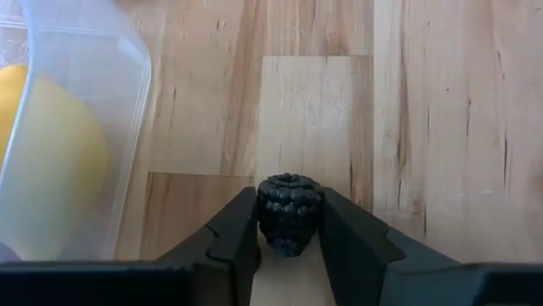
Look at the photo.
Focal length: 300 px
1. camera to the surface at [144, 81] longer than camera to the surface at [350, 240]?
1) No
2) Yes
2
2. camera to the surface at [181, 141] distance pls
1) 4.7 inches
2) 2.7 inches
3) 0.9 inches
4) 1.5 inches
1
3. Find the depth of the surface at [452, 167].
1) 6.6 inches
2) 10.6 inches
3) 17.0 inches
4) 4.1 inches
4
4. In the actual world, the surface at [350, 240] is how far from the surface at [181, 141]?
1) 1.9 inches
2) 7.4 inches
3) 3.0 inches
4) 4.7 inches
3
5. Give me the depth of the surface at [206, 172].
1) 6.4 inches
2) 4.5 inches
2
